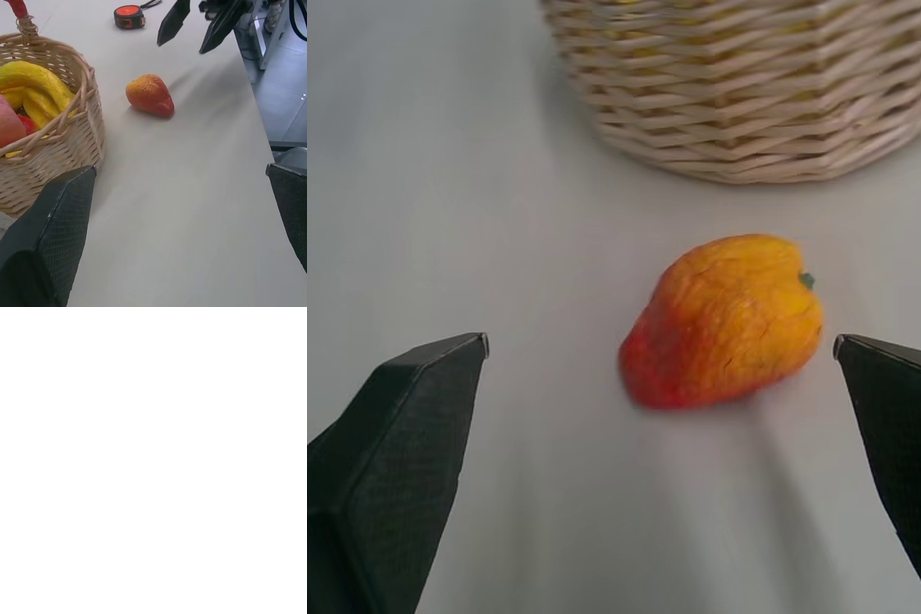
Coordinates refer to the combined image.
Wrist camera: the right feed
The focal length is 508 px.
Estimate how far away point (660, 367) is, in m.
0.159
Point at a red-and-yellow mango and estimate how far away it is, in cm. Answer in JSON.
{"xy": [722, 320], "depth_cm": 14.6}
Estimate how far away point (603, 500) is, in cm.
17.3
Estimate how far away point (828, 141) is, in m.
0.189
